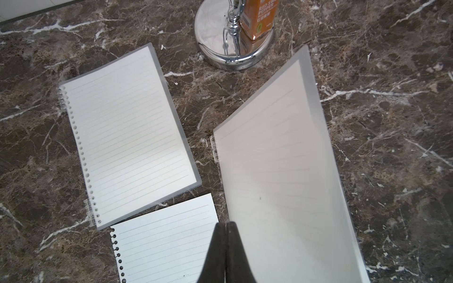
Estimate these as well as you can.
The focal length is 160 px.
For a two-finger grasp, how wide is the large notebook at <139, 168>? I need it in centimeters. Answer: 18.6cm
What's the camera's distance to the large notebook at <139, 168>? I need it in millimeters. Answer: 270mm
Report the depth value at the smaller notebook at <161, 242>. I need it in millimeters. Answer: 255mm
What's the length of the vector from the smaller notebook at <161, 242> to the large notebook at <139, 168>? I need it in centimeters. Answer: 11.8cm
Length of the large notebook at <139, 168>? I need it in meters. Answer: 0.260m
